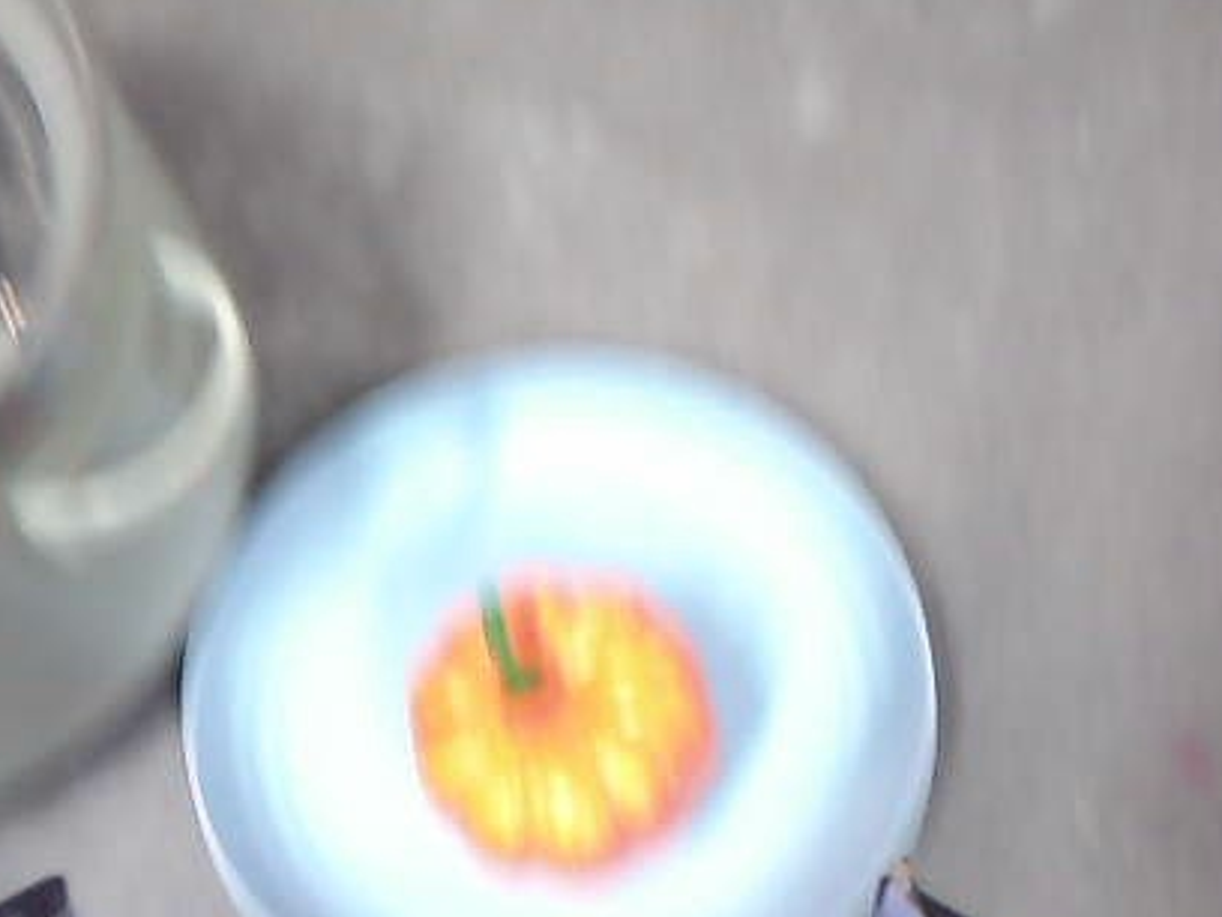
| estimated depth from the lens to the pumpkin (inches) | 13 |
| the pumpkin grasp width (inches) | 3 |
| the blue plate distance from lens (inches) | 16 |
